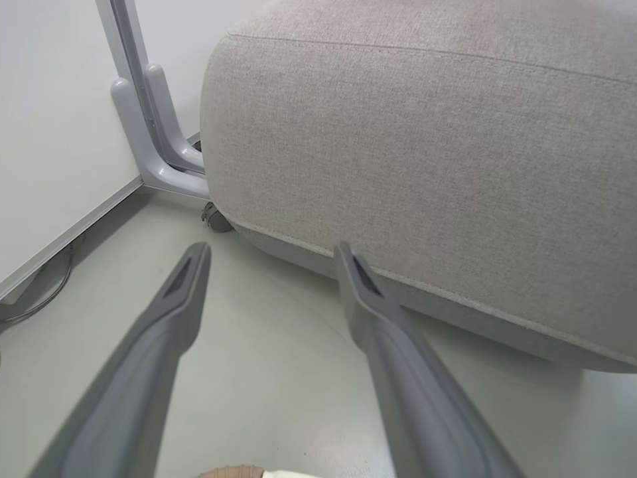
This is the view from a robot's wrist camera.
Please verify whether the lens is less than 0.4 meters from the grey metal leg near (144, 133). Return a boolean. False
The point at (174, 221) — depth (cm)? 59.2 centimeters.
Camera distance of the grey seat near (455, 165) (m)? 0.263 meters.
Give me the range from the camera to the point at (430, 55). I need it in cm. 24.6 centimeters.
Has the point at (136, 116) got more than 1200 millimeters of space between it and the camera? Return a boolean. False
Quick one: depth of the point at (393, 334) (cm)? 7.2 centimeters.
